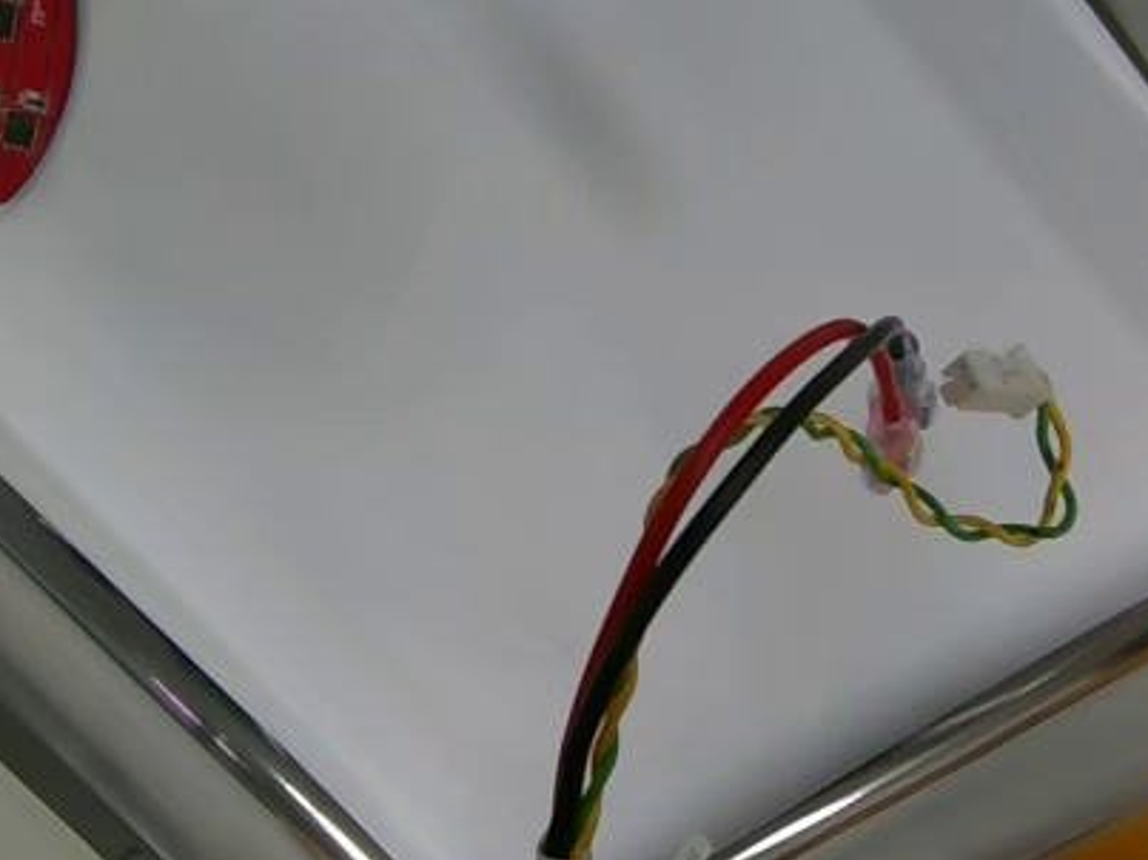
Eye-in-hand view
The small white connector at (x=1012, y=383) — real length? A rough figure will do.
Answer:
2 centimeters.
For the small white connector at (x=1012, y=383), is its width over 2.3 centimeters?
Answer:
No.
